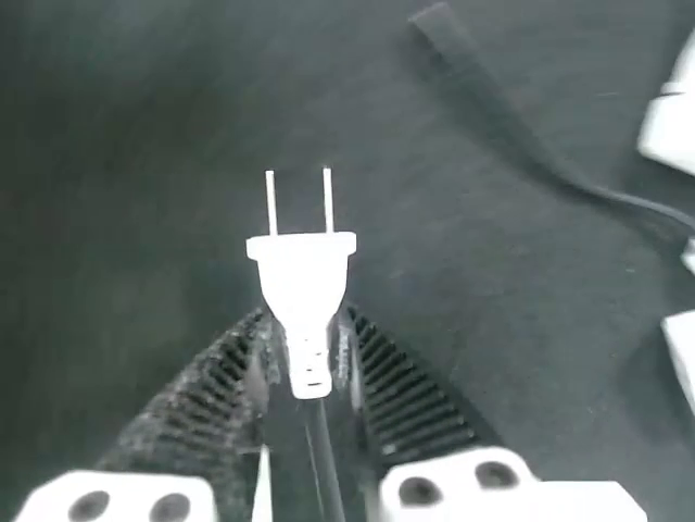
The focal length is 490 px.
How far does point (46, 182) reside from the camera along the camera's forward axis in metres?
0.14

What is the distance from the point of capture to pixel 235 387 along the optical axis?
98 mm

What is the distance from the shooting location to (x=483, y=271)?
7.12 inches

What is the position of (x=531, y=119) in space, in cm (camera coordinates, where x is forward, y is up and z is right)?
(17.3, 4.7, 6.6)

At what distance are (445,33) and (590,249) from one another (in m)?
0.10

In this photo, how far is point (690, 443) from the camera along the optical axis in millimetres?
221

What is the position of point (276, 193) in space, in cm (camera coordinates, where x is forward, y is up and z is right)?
(15.9, 1.9, -2.1)

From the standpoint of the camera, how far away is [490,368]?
0.19 m

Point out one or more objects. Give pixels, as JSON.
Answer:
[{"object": "white two-prong plug", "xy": [302, 266]}]

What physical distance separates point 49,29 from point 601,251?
0.20m

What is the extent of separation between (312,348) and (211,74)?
3.43 inches

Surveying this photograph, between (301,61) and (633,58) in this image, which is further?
(633,58)

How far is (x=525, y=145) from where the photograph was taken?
17.5cm

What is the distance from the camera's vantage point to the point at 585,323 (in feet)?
0.64

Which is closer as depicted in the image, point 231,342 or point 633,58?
point 231,342

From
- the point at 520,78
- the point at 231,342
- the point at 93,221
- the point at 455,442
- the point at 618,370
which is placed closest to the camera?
the point at 455,442

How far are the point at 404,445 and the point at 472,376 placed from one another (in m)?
0.11

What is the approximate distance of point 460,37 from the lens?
0.532ft
